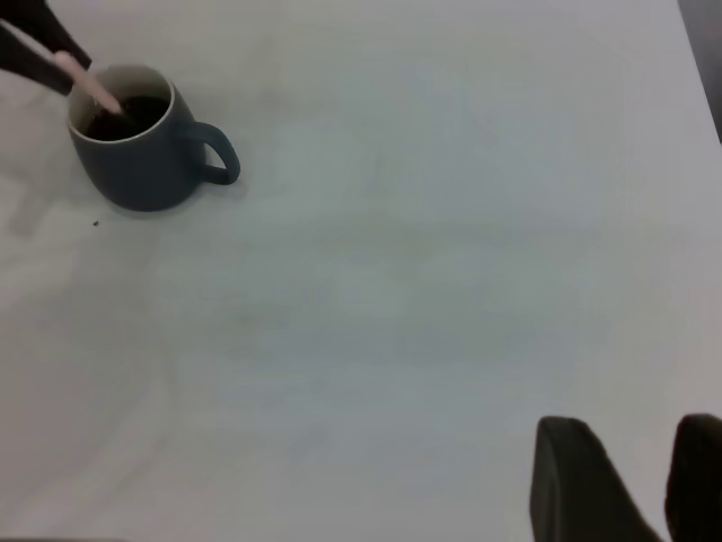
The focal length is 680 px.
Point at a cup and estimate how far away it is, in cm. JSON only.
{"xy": [147, 172], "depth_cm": 52.5}
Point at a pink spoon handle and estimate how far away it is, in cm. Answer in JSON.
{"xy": [102, 95], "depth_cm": 50.3}
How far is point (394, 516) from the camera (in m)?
0.448
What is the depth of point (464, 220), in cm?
56.0
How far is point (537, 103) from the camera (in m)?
0.620
